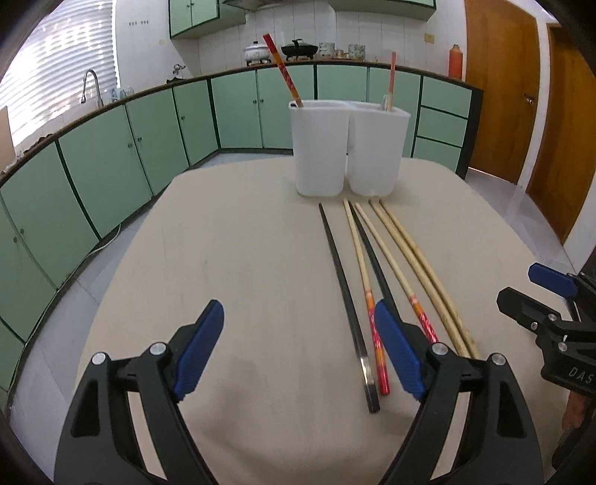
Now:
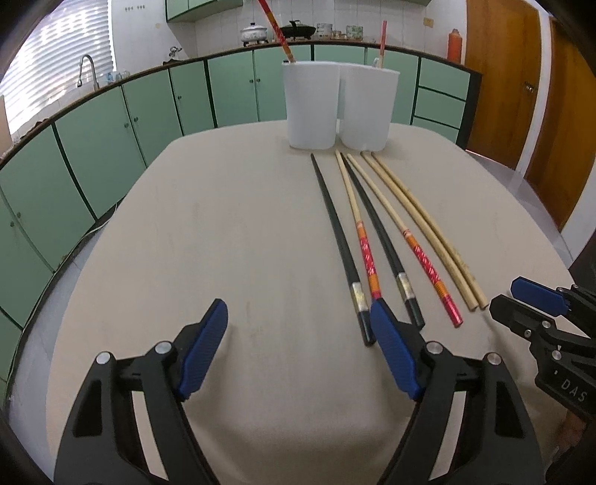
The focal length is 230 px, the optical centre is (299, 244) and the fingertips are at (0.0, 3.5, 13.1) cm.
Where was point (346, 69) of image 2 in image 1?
[356, 114]
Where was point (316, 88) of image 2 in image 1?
[324, 134]
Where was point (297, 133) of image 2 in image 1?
[305, 180]
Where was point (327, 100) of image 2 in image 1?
[336, 145]
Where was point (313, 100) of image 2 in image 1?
[323, 147]
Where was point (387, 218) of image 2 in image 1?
[394, 281]
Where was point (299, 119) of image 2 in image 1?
[307, 166]
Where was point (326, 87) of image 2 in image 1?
[334, 132]
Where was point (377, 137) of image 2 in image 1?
[385, 182]
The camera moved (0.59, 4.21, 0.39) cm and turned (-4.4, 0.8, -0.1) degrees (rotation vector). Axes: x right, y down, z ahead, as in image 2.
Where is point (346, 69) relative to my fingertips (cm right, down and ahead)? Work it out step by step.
Match in image 1: (356, 114)
Lens distortion: too large to triangulate
Depth by eye: about 20.8 cm
Right of the camera: about 5.5 cm
Down from the camera: about -20.6 cm
From the fingertips = (right, down, depth) - fingertips = (5.5, -20.6, 20.8) - (0.0, 3.5, 13.1) = (5.5, -24.1, 7.7) cm
Between the fingers? no
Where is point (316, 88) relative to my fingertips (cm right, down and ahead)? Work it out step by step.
Match in image 1: (324, 134)
Lens distortion: too large to triangulate
Depth by eye: about 22.8 cm
Right of the camera: about 1.9 cm
Down from the camera: about -18.6 cm
From the fingertips = (right, down, depth) - fingertips = (1.9, -18.6, 22.8) - (0.0, 3.5, 13.1) = (1.9, -22.1, 9.7) cm
Between the fingers? no
